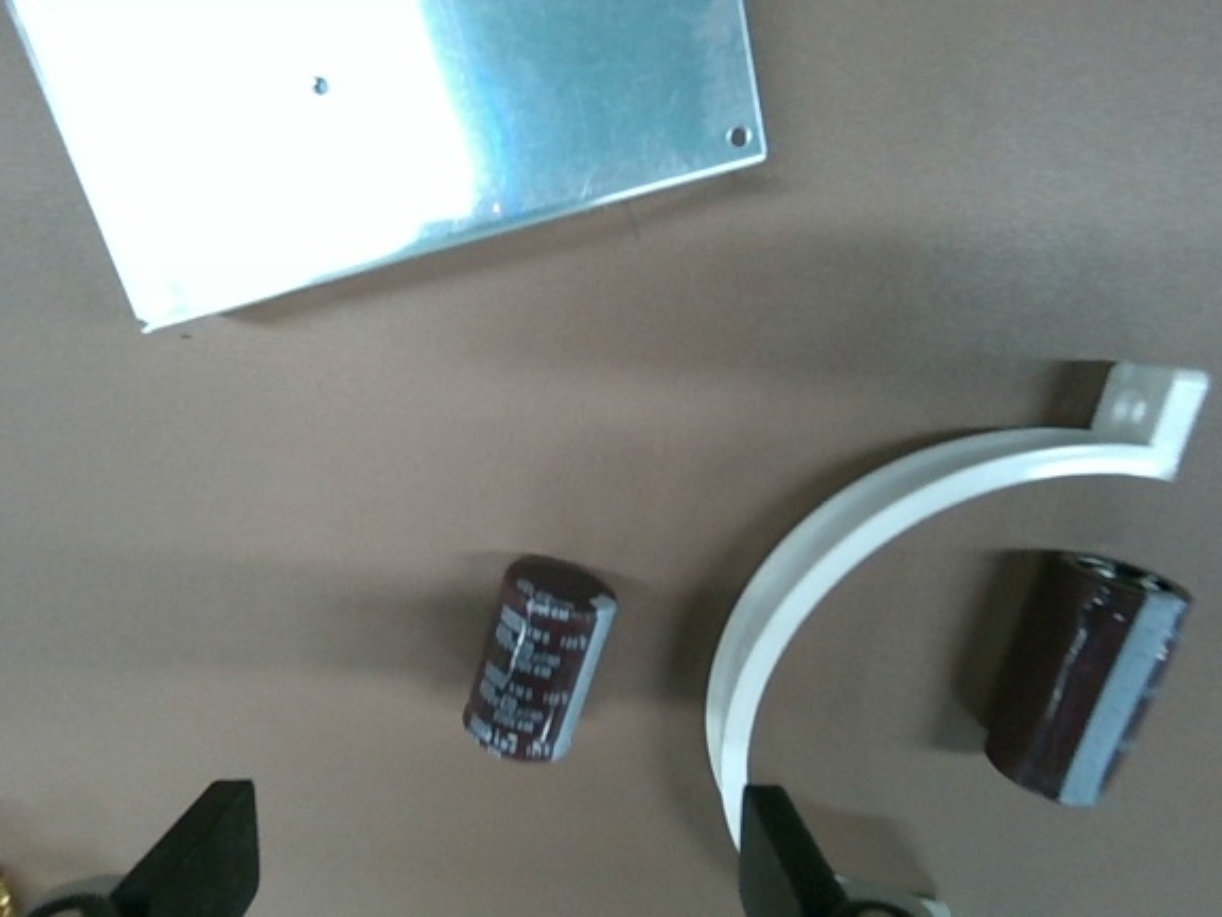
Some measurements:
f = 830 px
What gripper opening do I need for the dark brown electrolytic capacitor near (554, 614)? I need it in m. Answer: 0.028
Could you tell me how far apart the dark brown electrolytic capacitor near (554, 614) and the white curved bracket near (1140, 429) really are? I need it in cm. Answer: 14.5
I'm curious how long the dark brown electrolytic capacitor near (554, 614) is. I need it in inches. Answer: 2.0
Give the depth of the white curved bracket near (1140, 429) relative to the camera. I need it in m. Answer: 0.192
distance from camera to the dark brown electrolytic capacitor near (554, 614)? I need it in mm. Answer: 200
